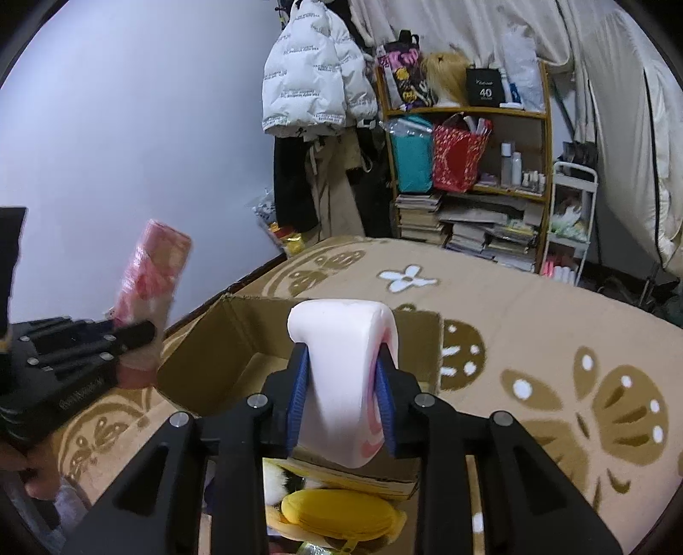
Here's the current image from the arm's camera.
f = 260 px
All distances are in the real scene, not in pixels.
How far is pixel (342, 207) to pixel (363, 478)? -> 116.4 cm
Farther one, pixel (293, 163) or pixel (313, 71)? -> pixel (293, 163)
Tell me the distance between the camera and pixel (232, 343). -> 31.3 cm
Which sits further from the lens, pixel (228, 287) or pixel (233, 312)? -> pixel (228, 287)
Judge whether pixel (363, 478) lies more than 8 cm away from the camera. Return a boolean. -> true
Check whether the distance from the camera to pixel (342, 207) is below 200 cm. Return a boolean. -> true
